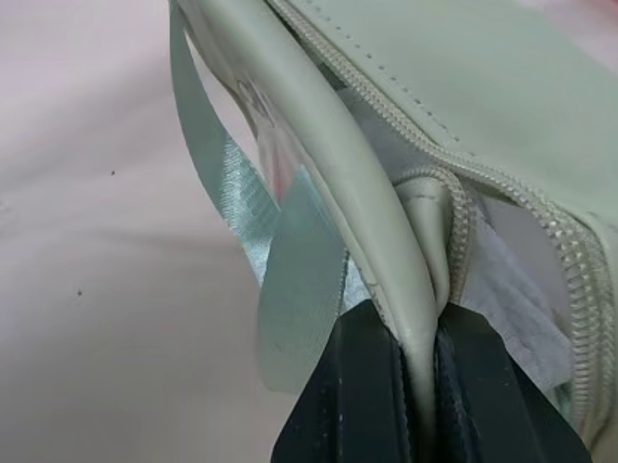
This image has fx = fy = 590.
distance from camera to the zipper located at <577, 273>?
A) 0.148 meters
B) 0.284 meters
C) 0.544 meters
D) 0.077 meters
D
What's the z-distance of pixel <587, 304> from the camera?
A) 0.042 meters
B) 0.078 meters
B
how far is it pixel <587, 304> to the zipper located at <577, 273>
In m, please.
0.005 meters
